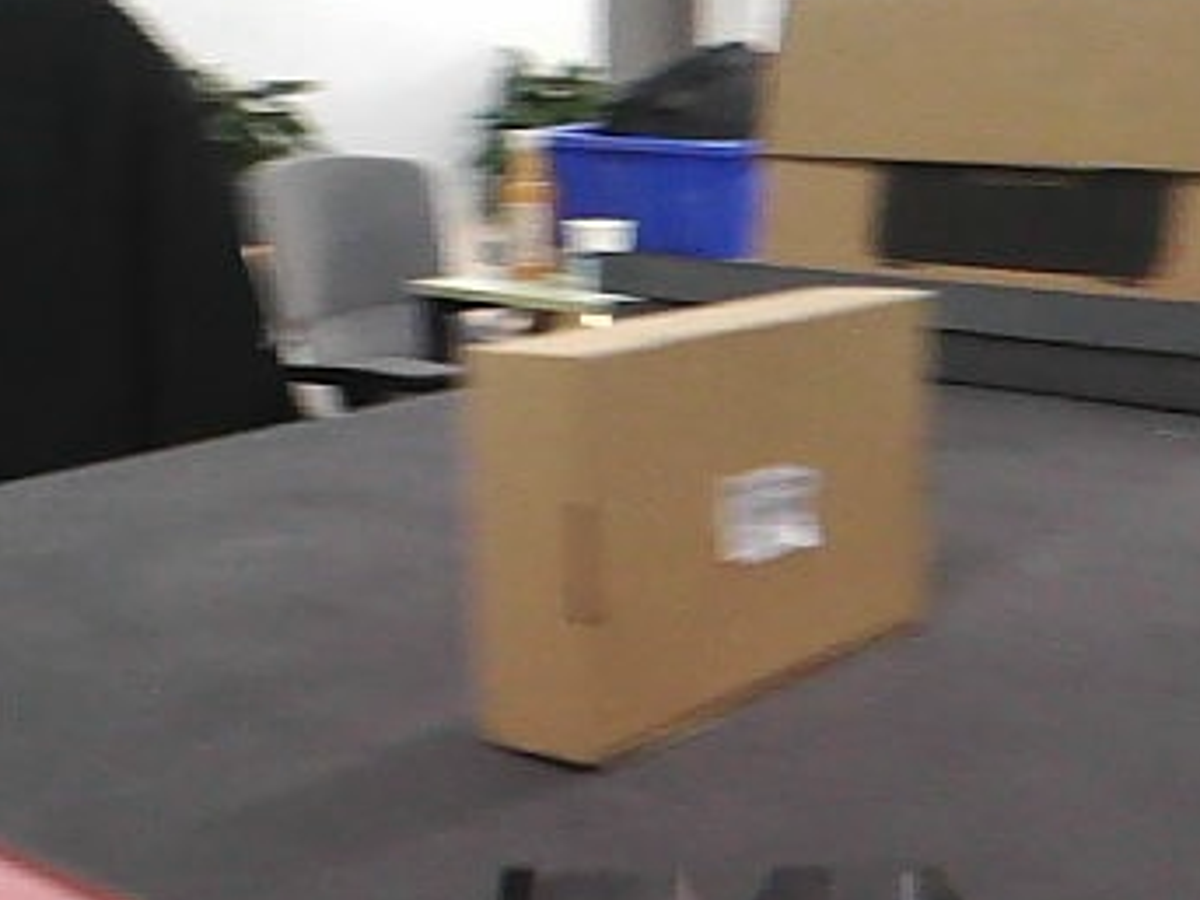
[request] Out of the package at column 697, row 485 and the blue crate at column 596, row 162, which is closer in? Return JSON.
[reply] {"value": "package"}
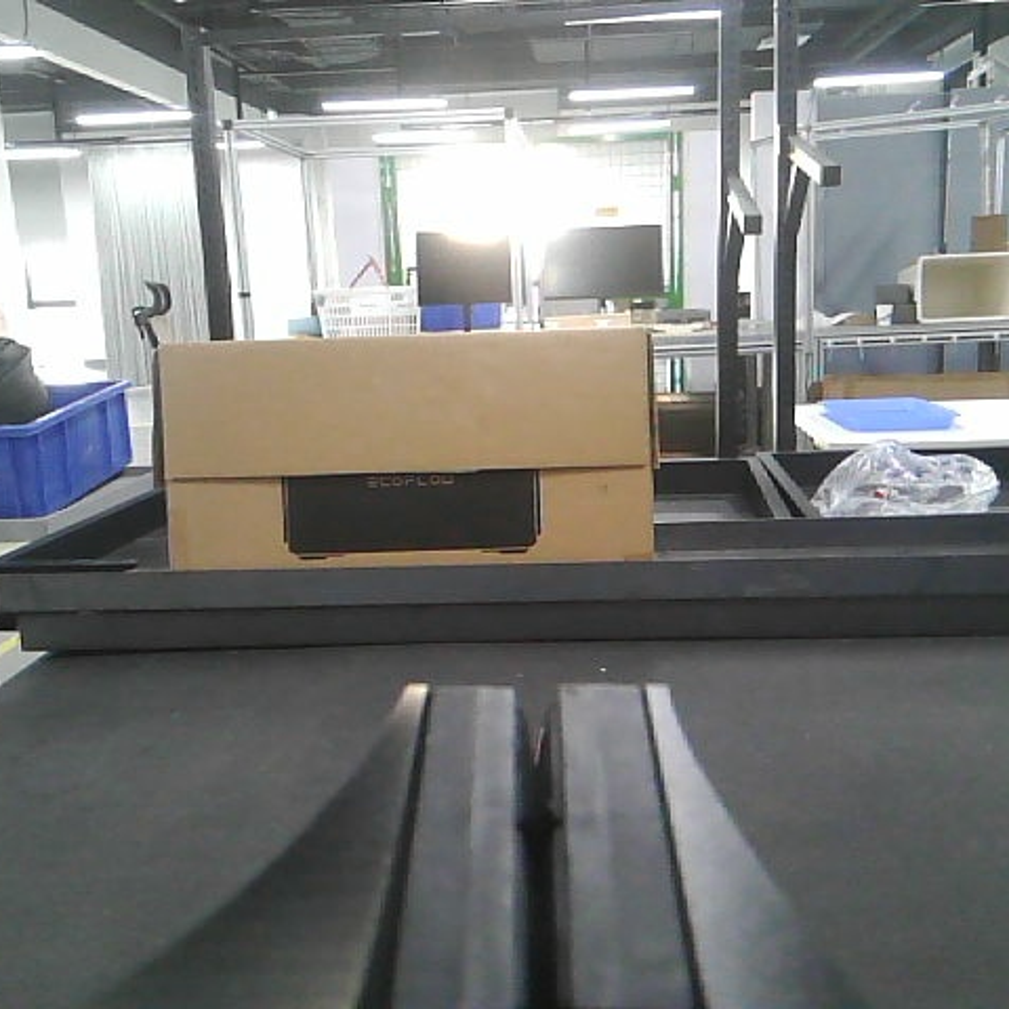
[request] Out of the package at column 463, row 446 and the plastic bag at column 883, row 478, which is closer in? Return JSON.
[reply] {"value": "package"}
